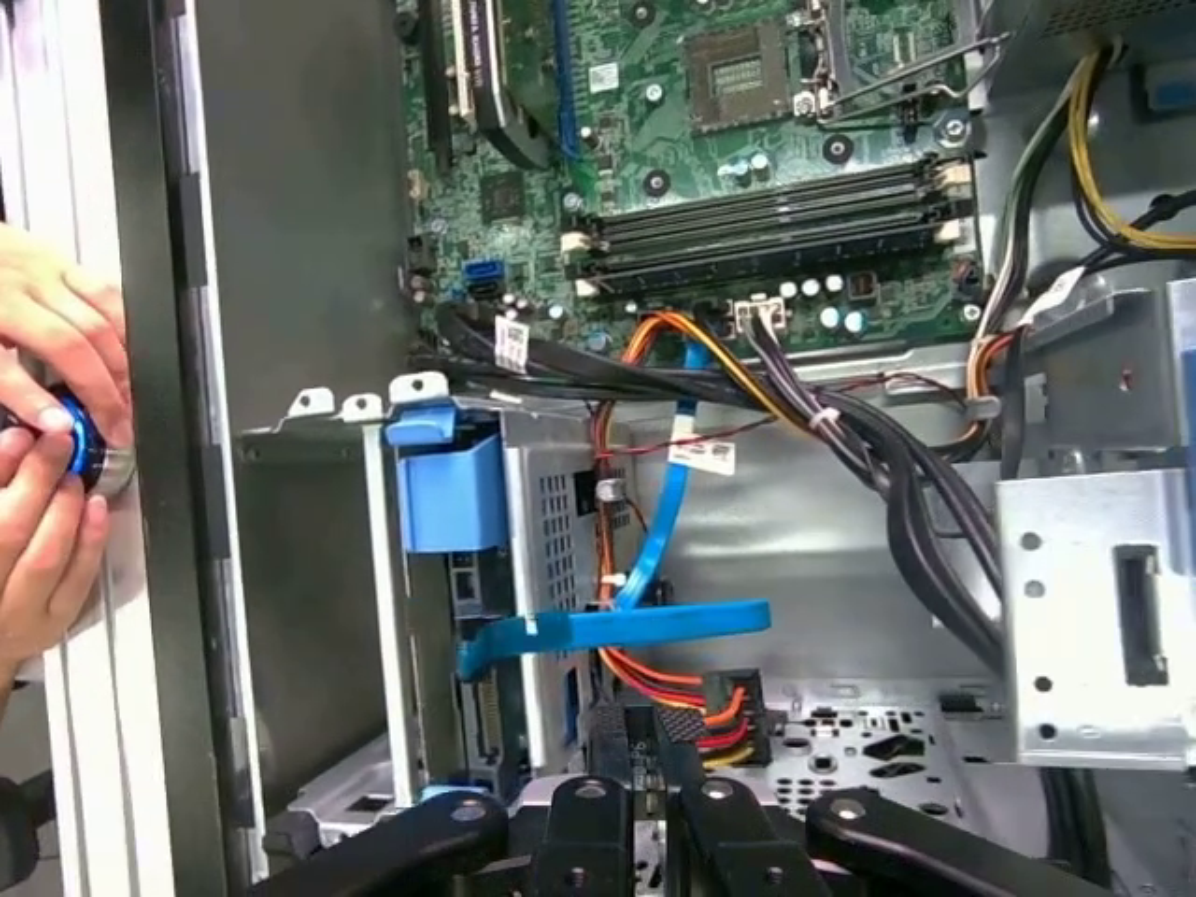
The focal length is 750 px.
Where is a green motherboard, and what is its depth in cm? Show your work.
Pixel: (707, 182)
Endpoints: (408, 176), (970, 176)
Span in the image = 970 - 408 = 562 px
Physical span ≈ 24.0 cm
Depth = focal length · physical span / span in the image = 750 · 24.0 / 562 = 32.0 cm
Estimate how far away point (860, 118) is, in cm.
29.5
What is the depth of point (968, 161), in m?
0.276
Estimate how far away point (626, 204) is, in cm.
32.4
